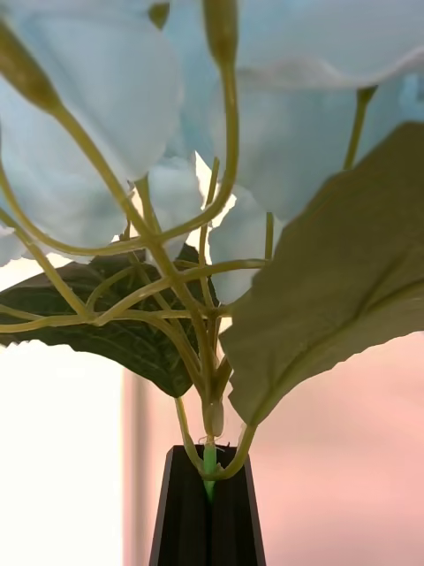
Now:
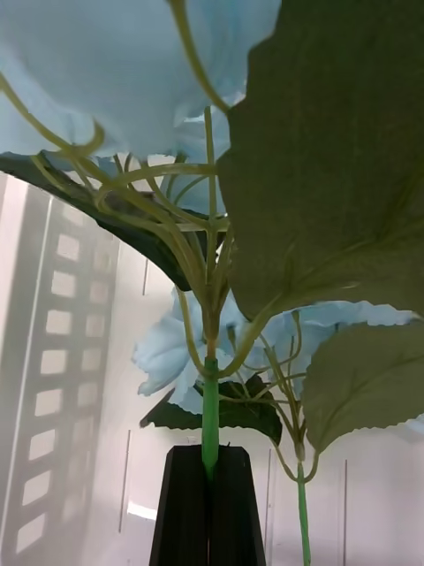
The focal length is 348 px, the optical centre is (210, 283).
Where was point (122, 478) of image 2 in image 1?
out of view
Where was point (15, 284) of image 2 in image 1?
out of view
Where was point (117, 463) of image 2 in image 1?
out of view
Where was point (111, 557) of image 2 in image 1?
out of view
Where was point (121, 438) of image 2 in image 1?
out of view
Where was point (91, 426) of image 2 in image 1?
out of view
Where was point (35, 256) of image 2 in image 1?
out of view
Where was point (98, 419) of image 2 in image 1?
out of view
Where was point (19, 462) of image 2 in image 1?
out of view
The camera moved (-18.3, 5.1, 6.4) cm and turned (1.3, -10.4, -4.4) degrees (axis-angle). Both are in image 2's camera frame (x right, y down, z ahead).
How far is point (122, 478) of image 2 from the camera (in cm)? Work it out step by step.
Match in image 1: out of view, so can't triangulate
Estimated depth ≈ 26.0 cm
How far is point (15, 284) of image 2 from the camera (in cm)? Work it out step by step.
Match in image 1: out of view, so can't triangulate
Estimated depth ≈ 19.0 cm
